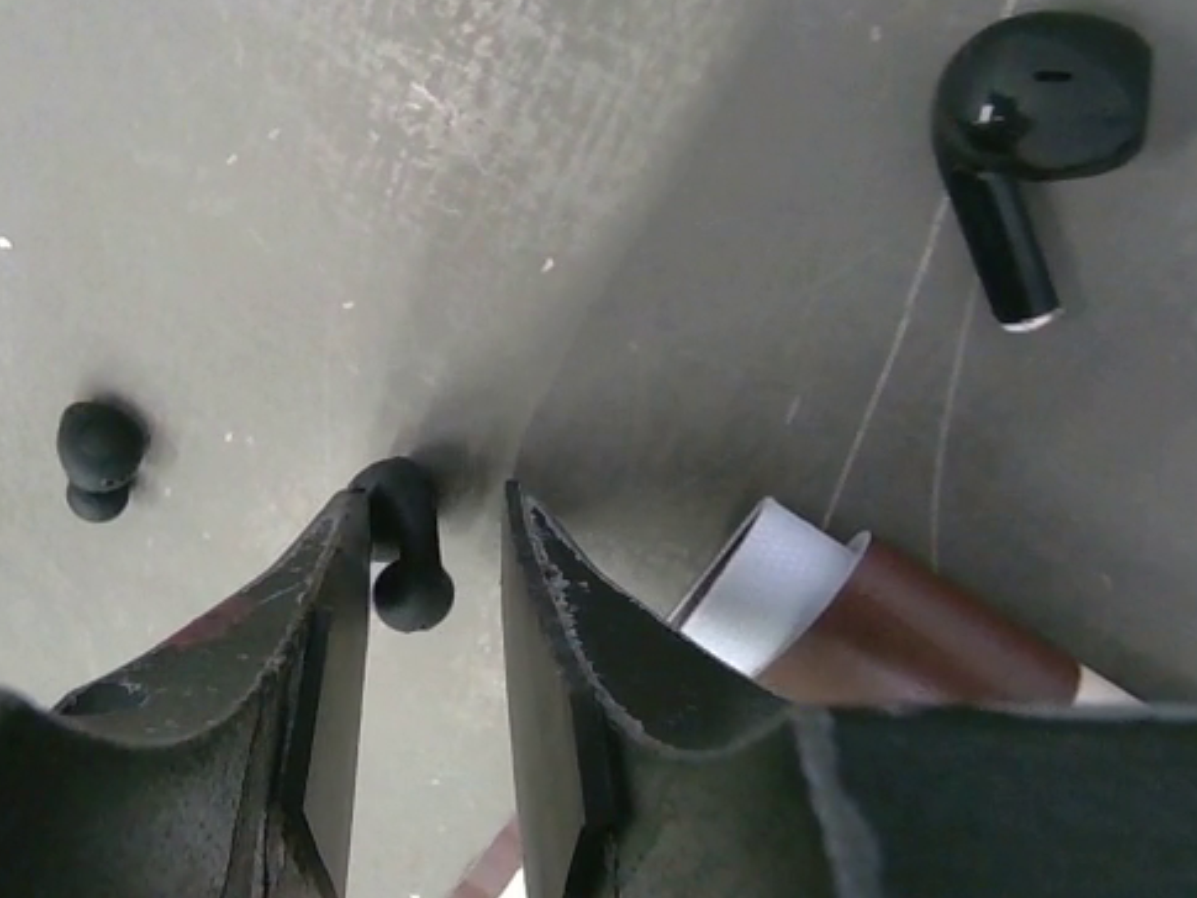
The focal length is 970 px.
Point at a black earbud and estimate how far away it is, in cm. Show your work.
Location: (1042, 97)
Edge pixels: (970, 255), (1088, 16)
Size in pixels = sqrt((1088 - 970)**2 + (255 - 16)**2) = 267 px
Real size ~ 2.4 cm
Distance from the camera = focal length * real size / size in pixels = 970 * 2.4 / 267 = 8.7 cm
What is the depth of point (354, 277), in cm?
15.1
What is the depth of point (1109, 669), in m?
0.115
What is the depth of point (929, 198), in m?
0.104
